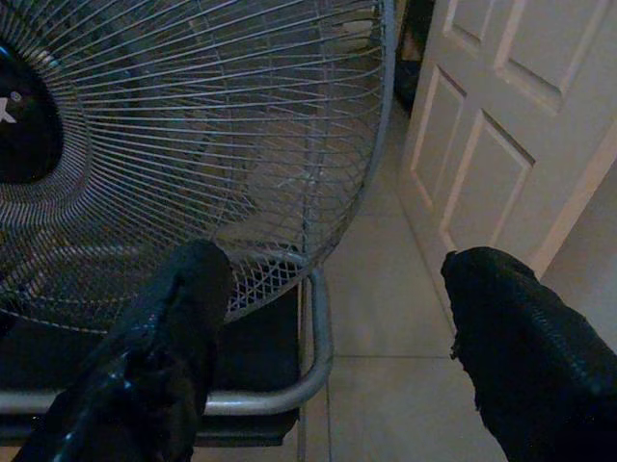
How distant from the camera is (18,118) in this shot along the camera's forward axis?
0.21 meters

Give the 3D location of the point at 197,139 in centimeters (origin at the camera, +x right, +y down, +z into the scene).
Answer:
(-6.7, -5.2, 23.3)

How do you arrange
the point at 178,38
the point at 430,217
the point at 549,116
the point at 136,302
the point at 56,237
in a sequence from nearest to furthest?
the point at 136,302
the point at 178,38
the point at 56,237
the point at 549,116
the point at 430,217

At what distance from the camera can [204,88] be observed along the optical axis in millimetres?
211

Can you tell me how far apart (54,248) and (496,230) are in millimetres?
728

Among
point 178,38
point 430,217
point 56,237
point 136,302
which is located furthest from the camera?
point 430,217

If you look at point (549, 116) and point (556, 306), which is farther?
point (549, 116)

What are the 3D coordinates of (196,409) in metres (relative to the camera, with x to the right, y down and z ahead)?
(-0.020, 0.033, 0.069)

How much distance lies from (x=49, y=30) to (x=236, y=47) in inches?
3.71

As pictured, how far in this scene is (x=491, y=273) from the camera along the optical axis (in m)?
0.08

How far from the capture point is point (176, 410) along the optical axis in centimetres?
6.3

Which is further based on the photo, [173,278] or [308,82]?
[308,82]

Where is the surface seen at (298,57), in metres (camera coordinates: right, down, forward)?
(-0.005, -0.086, 0.198)

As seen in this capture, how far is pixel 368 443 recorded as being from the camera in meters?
0.74

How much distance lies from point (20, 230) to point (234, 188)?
15.6 cm

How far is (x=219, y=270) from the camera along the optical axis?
0.300 feet

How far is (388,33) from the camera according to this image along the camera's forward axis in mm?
189

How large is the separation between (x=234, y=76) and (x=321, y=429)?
739 mm

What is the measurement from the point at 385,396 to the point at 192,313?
83.1 cm

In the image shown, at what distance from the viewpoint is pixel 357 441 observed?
2.452ft

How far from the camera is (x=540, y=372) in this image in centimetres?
6.5

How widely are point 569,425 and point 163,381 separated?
2.47 inches

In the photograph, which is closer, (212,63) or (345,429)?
(212,63)
